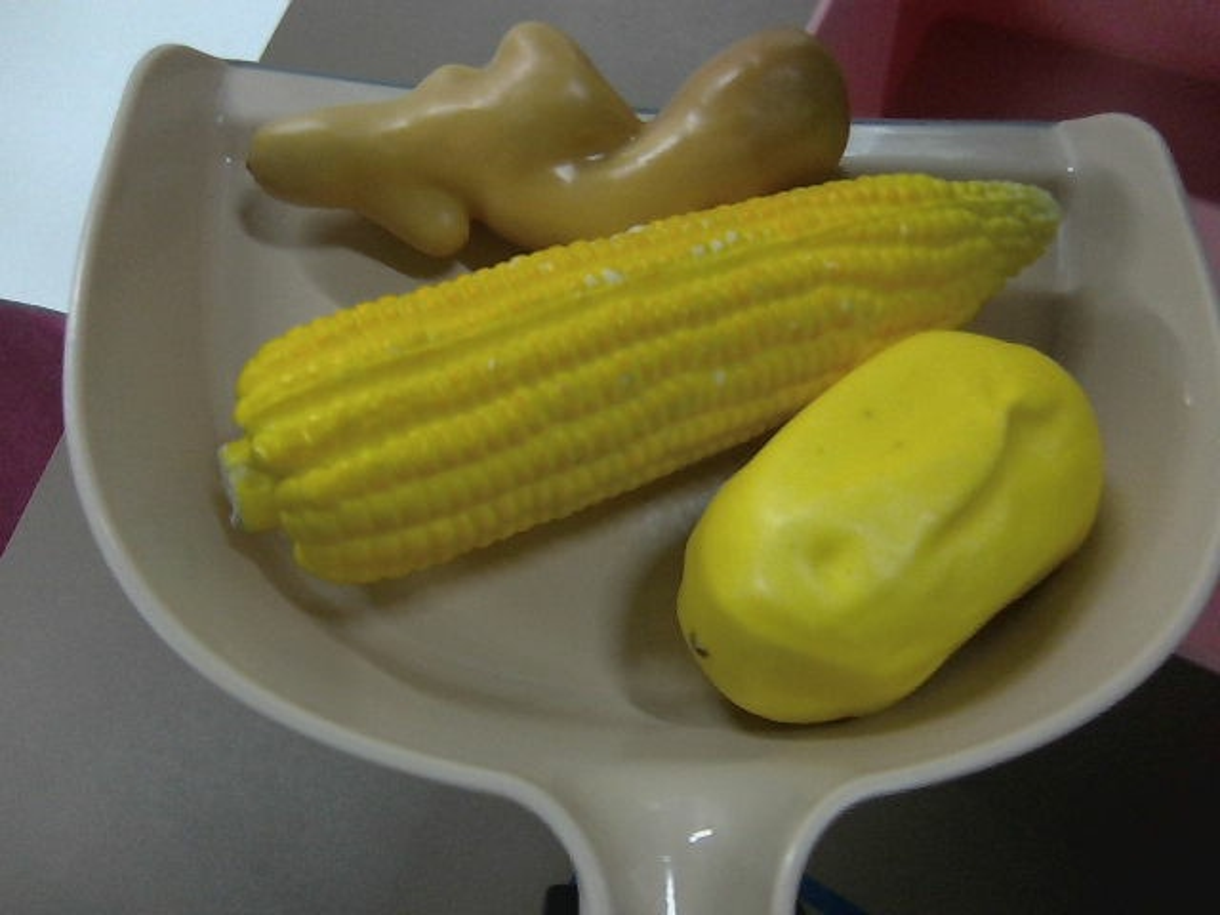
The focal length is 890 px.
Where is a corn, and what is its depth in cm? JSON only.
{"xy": [426, 424], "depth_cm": 16.5}
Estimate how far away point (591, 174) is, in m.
0.204
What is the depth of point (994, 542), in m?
0.156
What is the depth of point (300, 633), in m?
0.178
